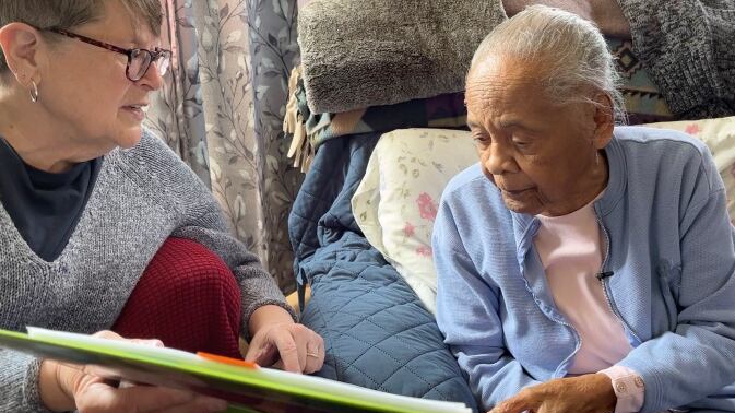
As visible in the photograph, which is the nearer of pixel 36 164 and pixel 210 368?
pixel 210 368

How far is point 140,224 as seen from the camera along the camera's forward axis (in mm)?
1307

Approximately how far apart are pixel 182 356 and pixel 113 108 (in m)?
0.59

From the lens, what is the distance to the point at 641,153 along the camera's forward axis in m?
1.18

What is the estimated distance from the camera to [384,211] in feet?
5.41

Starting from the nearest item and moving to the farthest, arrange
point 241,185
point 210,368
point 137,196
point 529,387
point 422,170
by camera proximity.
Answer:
point 210,368 → point 529,387 → point 137,196 → point 422,170 → point 241,185

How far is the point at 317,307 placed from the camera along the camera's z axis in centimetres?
147

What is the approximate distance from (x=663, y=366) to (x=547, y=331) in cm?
19

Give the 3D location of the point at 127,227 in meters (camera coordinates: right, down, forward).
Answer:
(-0.42, 0.04, 1.28)

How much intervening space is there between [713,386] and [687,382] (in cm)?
5

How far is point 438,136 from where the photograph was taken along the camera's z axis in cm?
171

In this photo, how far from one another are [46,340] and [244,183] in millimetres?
1499

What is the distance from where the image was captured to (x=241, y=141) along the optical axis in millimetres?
2165

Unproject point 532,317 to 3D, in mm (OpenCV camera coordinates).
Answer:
(278, 187, 1247)

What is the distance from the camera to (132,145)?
1.20 meters

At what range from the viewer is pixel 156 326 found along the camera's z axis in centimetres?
128

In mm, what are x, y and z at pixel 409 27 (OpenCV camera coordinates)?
(96, -414, 1705)

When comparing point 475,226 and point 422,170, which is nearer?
point 475,226

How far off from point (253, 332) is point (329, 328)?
15 cm

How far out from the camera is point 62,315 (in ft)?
3.94

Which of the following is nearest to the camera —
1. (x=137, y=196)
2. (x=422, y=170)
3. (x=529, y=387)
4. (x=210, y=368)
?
(x=210, y=368)

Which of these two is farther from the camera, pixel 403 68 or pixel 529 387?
pixel 403 68

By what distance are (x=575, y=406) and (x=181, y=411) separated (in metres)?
0.56
